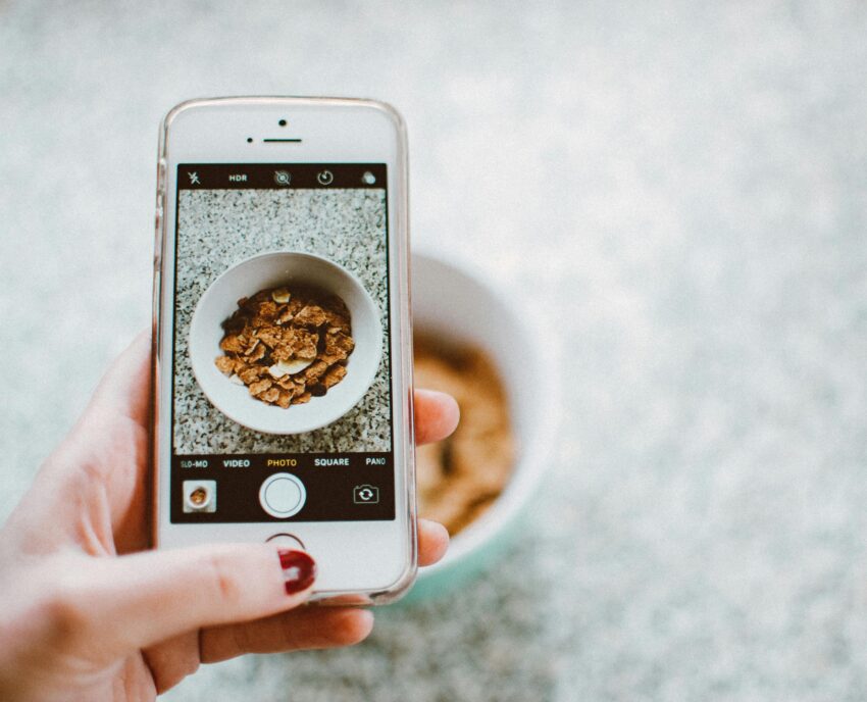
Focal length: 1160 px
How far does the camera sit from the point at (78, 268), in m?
I'd estimate 0.395 metres.
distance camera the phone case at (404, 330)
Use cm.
About 28.7 centimetres from the camera.
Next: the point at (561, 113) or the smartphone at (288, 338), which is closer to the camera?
It looks like the smartphone at (288, 338) is nearer.
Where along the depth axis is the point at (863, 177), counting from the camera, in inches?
Estimated at 16.5 inches.
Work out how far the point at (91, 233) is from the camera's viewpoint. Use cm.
Depth: 39.9 centimetres.
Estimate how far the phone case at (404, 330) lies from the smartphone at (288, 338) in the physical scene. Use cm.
About 2.9 centimetres.
